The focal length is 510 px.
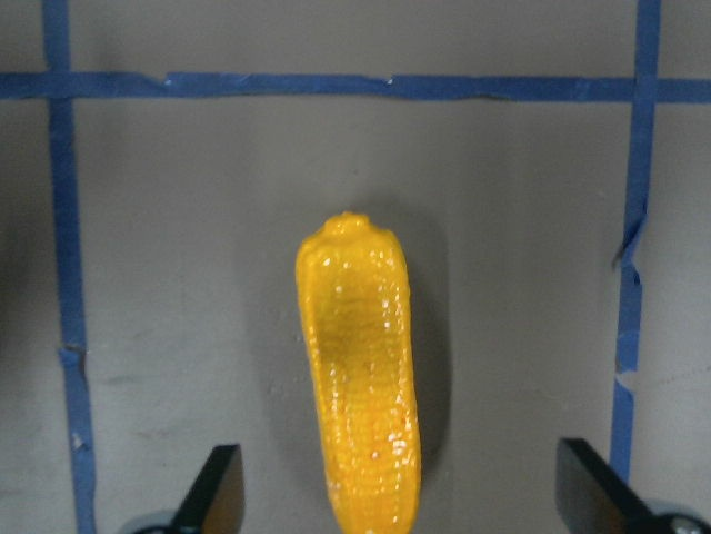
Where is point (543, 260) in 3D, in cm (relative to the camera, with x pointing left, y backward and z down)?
(-7.7, -21.8, -0.1)

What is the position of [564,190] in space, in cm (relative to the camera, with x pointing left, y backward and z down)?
(-8.5, -21.4, -3.0)

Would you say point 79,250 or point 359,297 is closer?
point 359,297

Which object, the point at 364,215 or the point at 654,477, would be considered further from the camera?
the point at 654,477

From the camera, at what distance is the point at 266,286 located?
21.4 centimetres

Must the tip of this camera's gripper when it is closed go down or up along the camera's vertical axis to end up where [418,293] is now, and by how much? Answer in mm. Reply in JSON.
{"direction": "up", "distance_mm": 48}

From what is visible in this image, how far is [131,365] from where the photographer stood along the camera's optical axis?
0.706ft

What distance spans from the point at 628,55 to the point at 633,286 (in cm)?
9.6

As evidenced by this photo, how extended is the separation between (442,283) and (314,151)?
0.076 m

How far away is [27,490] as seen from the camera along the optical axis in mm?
220

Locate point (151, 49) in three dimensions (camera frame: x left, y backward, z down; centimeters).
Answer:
(8.1, -19.8, -8.2)

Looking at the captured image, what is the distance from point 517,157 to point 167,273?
151 millimetres

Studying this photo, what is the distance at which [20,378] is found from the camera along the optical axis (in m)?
0.214

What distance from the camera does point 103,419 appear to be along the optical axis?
218mm

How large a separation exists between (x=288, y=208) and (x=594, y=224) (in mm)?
129

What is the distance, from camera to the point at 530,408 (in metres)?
0.227

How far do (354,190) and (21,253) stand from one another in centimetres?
13.7

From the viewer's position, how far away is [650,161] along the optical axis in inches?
8.43

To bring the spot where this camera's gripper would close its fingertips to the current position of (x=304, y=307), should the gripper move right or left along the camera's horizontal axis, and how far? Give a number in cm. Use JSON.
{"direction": "left", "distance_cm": 3.2}

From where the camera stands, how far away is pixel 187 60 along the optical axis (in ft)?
0.652

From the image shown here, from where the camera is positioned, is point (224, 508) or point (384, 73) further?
point (384, 73)

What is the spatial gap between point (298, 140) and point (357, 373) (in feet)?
0.308

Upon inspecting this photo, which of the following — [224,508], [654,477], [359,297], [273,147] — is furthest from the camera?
[654,477]

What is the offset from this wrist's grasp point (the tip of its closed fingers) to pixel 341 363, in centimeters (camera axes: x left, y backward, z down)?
(1.8, -2.8, -2.4)

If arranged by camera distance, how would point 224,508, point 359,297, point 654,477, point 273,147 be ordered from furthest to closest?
point 654,477
point 273,147
point 359,297
point 224,508

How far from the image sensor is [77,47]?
196 mm

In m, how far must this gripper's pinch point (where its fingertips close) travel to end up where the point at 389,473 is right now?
0.039
